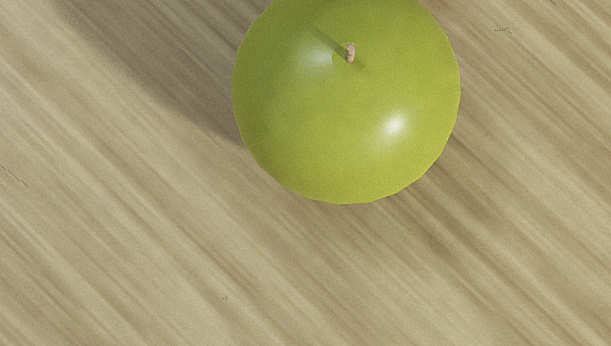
The camera is separated from the point at (288, 117) by 18.5 inches.
The camera sees the point at (430, 229) at a depth of 20.5 inches.
The camera sees the point at (405, 169) at a depth of 18.9 inches.
The distance from the point at (405, 169) to the point at (424, 48) is 1.4 inches.
The point at (449, 120) is at a depth of 19.1 inches.
